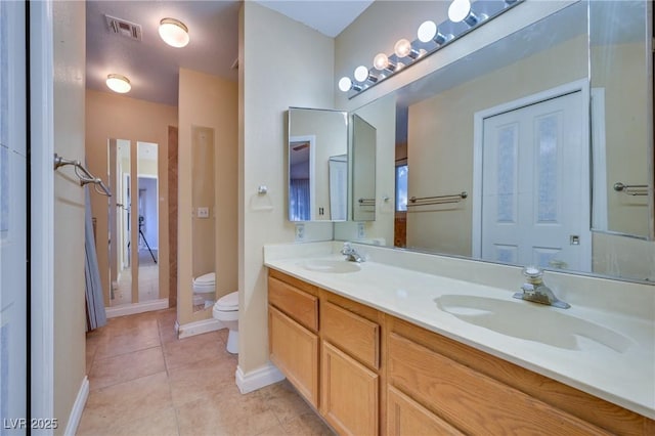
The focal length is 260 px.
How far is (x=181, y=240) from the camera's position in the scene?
249cm

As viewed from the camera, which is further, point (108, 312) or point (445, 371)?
point (108, 312)

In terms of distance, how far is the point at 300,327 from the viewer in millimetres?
1386

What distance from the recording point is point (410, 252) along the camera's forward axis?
147 centimetres

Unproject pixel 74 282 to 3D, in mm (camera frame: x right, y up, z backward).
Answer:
(-1355, -348, -1370)

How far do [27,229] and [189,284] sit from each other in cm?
177

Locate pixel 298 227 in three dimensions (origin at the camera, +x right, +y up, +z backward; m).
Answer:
(-0.22, -0.07, -1.91)

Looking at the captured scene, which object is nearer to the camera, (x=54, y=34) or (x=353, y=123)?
(x=54, y=34)

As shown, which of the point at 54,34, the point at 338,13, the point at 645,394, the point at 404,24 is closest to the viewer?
the point at 645,394

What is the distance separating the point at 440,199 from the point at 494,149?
0.33m

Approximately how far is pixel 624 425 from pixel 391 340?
0.54 meters

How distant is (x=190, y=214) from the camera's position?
254 cm

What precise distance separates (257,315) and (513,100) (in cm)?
184

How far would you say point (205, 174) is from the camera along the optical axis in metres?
2.70

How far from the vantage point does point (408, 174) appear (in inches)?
60.1

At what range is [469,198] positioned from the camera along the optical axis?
4.07 ft

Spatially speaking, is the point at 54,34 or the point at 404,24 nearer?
the point at 54,34

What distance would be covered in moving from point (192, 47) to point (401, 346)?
2.65 meters

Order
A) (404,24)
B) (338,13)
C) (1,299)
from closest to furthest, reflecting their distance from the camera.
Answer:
(1,299)
(404,24)
(338,13)

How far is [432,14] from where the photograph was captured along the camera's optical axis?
1366mm

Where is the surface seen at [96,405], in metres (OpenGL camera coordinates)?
(-1.38, -1.13, -1.54)

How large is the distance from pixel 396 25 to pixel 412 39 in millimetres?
192

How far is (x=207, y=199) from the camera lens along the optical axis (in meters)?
2.71
